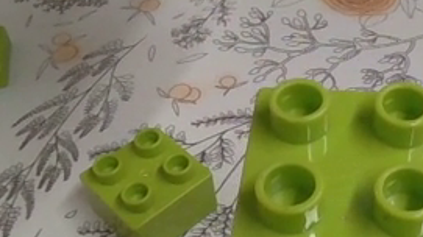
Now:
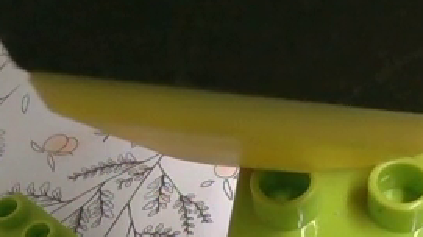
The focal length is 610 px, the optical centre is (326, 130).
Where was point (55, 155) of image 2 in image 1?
[179, 102]
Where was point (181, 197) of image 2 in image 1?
hidden
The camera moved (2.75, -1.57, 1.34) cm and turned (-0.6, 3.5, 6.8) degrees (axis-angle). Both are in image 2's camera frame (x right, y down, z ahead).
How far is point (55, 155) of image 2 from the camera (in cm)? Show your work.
Match in image 1: (179, 102)
Lens distortion: small
With the camera's turn undone = (179, 102) rotated by (0.6, -3.5, -6.8) degrees = (136, 115)
Disparity in x = 136 - 55 = 81 px
Pixels from centre = 136 - 326 = -190 px
Depth = (focal length * move right - pixels from centre * move ahead) / disparity = (610 * 2.75 - (-190) * 1.34) / 81 = (1677.5 - (-254.6)) / 81 = 1932.1 / 81 = 23.9 cm
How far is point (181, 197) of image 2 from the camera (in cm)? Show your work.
Match in image 1: hidden, so can't triangulate
Depth by eye ≈ 21.9 cm
